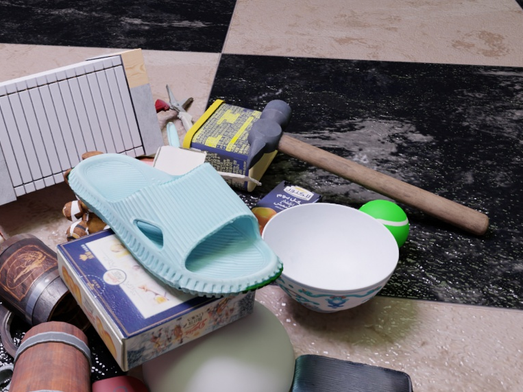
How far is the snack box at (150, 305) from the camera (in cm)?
61.2
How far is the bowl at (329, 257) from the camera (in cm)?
69.6
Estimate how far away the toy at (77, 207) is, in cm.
79.1
